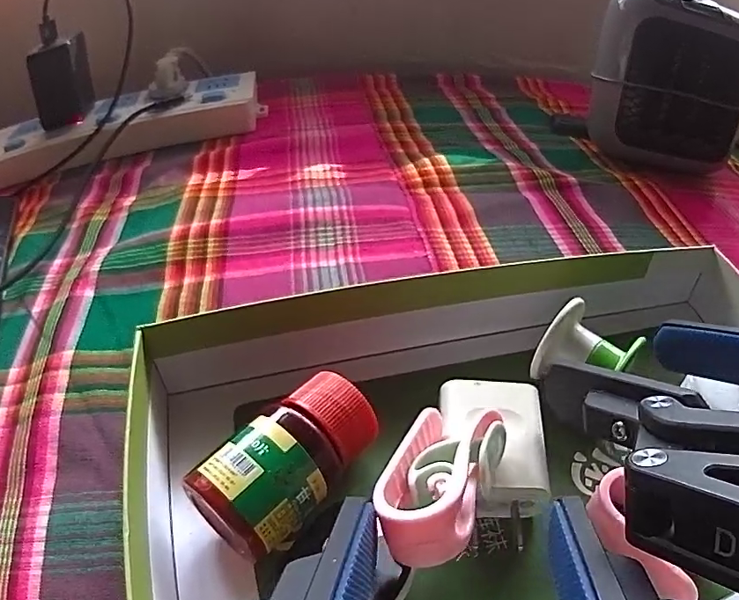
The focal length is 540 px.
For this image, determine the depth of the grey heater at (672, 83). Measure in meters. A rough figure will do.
0.30 meters
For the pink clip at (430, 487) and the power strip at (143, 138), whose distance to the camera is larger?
the power strip
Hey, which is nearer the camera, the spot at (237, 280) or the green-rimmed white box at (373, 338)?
the green-rimmed white box at (373, 338)
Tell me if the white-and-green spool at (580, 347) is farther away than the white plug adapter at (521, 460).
yes
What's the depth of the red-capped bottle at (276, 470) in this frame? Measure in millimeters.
137 millimeters
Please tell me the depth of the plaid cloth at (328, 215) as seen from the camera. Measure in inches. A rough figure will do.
11 inches
